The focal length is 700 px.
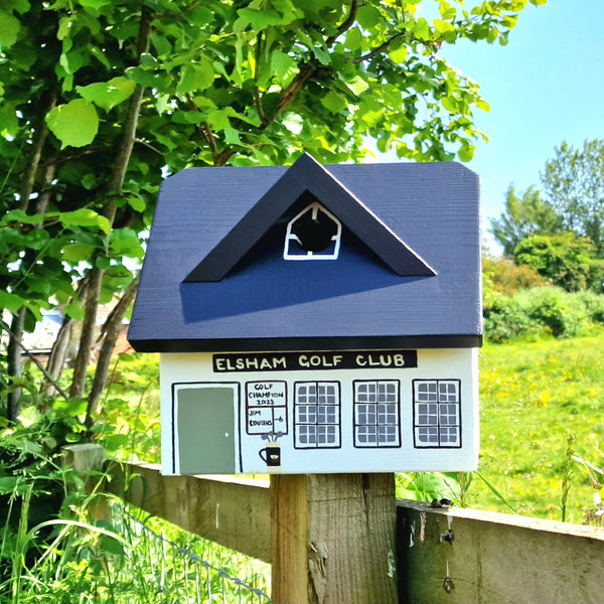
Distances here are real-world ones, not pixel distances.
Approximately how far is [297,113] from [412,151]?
1171mm

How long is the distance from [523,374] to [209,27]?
9005mm

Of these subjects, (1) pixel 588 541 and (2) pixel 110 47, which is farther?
(2) pixel 110 47

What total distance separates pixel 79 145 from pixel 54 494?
1404mm

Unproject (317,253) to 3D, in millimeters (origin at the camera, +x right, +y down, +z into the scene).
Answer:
(35, -110, 1564)

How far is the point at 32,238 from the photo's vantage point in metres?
2.54

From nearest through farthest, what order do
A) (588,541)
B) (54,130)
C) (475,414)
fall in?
(588,541)
(475,414)
(54,130)

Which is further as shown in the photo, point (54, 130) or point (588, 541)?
point (54, 130)

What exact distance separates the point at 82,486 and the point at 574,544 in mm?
1804

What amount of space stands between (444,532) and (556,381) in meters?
9.25

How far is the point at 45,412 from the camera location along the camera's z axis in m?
2.84

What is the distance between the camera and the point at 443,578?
4.76ft

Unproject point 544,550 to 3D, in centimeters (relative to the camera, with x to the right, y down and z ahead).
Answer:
(44, 45, 127)

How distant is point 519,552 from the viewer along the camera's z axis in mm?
1305

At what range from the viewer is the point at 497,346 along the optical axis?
1680 cm

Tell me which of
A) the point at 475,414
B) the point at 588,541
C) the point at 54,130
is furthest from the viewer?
the point at 54,130

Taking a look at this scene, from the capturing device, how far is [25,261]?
2861mm

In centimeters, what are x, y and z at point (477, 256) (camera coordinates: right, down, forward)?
(37, -10, 148)

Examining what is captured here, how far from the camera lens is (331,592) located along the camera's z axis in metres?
1.49

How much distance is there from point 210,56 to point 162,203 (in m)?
0.70

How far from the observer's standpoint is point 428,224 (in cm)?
155

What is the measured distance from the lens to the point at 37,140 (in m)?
2.96

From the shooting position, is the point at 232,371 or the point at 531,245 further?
the point at 531,245
